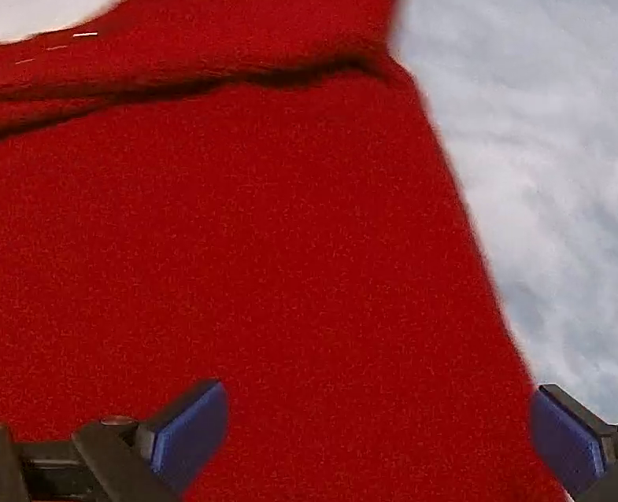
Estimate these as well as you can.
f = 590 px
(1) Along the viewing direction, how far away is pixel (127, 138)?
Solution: 42 centimeters.
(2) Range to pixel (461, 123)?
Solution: Pixel (461, 123) sits about 37 centimeters away.
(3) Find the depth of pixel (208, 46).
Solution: It's 46 centimeters away.
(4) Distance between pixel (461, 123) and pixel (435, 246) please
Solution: About 12 centimeters, straight-line.
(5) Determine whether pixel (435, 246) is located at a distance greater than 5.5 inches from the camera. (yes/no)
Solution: yes
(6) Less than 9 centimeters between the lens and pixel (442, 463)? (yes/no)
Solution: no
